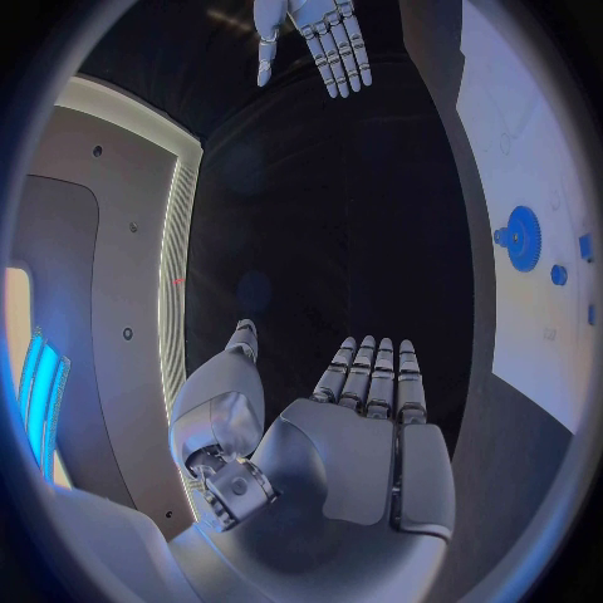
est. distance the surface at x=287, y=269 to the surface at x=454, y=240: 68.5 cm
the surface at x=348, y=215 z-depth: 63.2 cm
depth to the surface at x=407, y=265: 54.4 cm
the surface at x=445, y=199 z-depth: 46.6 cm
front-most of the surface at x=454, y=240, the surface at x=168, y=322: the surface at x=454, y=240
